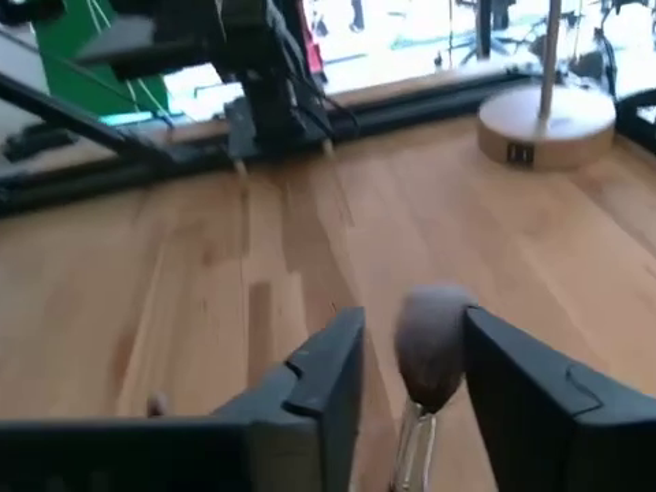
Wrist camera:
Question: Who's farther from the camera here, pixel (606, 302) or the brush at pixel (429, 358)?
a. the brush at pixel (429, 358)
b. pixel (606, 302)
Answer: b

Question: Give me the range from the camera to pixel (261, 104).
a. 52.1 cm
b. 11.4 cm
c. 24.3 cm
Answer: a

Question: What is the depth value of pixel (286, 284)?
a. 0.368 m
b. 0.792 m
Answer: a

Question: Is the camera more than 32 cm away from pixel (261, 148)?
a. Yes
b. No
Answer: a

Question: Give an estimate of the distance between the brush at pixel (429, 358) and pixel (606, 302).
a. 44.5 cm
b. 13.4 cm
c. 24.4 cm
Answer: c

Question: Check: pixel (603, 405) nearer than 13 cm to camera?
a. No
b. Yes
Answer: b

